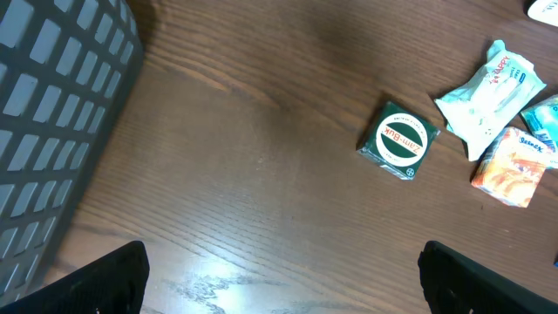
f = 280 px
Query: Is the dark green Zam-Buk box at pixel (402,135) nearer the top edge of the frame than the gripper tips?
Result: yes
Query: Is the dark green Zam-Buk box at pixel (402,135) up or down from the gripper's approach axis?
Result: down
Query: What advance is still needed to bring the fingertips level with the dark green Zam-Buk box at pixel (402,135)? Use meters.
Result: 0.208 m
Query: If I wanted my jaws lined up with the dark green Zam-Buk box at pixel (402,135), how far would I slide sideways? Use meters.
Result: right 0.129 m
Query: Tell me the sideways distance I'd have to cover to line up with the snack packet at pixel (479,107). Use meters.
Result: right 0.210 m
